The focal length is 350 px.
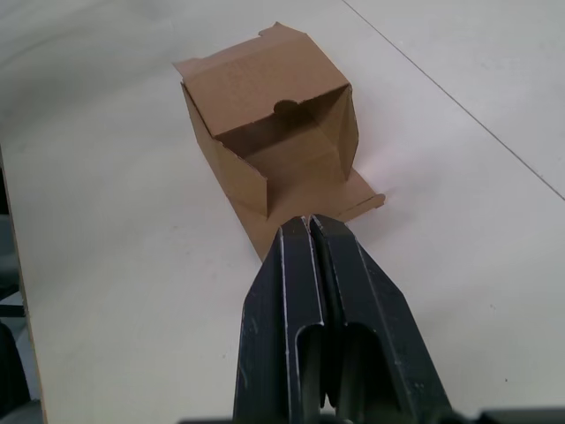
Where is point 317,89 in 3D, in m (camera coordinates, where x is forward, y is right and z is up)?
(0.226, 0.023, 0.078)

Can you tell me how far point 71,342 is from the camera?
0.230 metres

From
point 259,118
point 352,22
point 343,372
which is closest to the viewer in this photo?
point 343,372

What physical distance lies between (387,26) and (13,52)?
0.413 m

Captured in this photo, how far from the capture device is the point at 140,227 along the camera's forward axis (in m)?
0.264

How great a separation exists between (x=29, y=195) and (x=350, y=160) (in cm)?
27.0

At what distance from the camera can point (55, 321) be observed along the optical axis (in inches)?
9.36

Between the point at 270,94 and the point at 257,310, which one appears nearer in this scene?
the point at 257,310

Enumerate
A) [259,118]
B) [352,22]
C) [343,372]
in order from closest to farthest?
[343,372]
[259,118]
[352,22]

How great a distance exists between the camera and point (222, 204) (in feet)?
0.875

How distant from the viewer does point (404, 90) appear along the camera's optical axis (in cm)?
31.1

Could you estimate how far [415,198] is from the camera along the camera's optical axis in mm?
256

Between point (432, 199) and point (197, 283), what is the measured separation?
0.593 feet

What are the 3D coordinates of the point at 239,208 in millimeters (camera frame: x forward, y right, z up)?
(256, -32, 0)

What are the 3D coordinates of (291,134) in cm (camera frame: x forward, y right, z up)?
(28.6, 0.8, 6.2)

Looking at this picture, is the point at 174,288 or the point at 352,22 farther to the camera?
the point at 352,22

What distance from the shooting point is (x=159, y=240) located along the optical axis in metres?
0.257

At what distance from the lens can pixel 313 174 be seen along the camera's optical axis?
0.266 metres

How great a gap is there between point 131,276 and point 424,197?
22.3 cm

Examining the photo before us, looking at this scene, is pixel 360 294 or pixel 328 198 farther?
pixel 328 198

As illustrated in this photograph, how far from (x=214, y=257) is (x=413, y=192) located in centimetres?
15.5

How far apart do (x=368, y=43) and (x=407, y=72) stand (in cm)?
5.6

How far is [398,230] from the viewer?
244 mm
